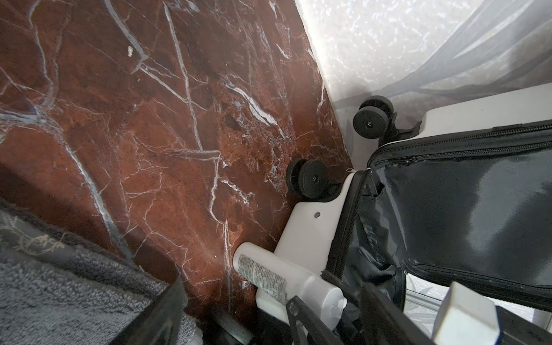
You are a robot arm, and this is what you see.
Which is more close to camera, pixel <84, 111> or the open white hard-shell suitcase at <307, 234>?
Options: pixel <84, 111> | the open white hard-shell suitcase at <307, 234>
pixel <84, 111>
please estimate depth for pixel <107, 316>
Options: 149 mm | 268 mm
149 mm
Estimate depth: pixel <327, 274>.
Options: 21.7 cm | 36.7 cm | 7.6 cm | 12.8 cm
21.7 cm
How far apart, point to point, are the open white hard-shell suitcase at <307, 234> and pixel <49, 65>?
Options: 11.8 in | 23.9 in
11.8 in
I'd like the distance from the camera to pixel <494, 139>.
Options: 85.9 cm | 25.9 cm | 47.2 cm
25.9 cm
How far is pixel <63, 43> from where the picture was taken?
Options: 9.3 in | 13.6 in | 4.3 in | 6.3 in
6.3 in
